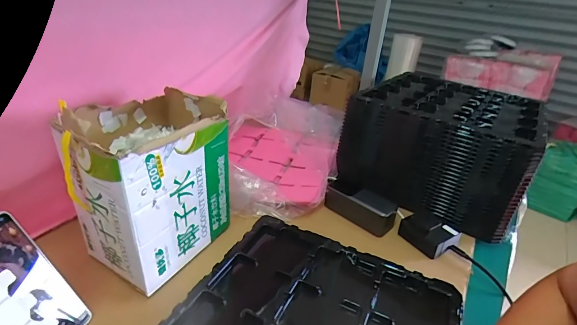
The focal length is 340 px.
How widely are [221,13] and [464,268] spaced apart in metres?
0.90

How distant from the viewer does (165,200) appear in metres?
0.43

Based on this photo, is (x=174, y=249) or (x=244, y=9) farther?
(x=244, y=9)

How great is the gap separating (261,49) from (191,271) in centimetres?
72.6

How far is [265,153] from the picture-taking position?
0.81 meters

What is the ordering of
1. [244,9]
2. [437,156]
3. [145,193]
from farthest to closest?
1. [244,9]
2. [437,156]
3. [145,193]

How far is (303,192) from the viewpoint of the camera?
2.254ft

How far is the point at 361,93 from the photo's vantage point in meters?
0.71

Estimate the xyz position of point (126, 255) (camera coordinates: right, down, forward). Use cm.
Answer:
(-20.6, 11.8, 42.9)

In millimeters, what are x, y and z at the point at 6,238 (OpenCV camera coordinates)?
(-306, 83, 366)

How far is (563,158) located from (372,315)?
234.7 cm

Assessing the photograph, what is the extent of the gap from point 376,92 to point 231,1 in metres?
0.50

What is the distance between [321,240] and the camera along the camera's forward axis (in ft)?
1.84

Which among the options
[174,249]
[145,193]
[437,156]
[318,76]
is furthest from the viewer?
[318,76]

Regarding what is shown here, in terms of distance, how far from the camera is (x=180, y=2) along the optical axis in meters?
1.03

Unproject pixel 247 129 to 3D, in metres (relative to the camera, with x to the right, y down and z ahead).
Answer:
(-0.110, -0.088, 0.908)

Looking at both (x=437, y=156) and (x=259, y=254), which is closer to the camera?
(x=259, y=254)

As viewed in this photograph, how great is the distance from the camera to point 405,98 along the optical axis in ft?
2.42

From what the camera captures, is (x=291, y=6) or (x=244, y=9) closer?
(x=291, y=6)

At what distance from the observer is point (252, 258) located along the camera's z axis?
20.48 inches

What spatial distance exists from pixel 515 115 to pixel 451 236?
1.099 ft

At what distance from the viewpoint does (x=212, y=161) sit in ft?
1.63

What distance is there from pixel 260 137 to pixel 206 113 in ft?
1.21
